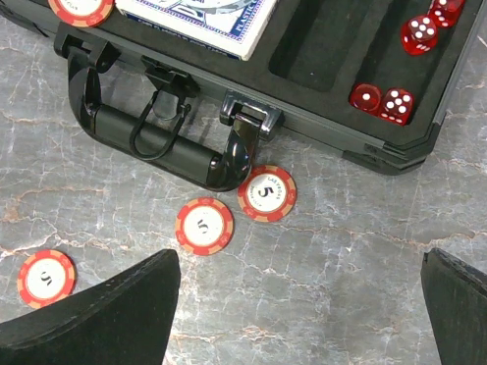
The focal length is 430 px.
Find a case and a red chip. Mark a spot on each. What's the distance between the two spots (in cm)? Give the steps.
Case: pixel (331, 45), depth ≈ 27.7 cm
Red chip: pixel (47, 271), depth ≈ 28.6 cm
Difference across the image ≈ 24.3 cm
Depth difference = 28.6 - 27.7 = 0.9 cm
Distance = sqrt(difference across the image^2 + depth difference^2) = sqrt(24.3^2 + 0.9^2) = 24.3 cm
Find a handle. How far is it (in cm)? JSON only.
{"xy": [218, 171], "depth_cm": 27.4}
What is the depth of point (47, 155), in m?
0.305
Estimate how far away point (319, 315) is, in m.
0.275
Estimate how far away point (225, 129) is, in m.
0.303
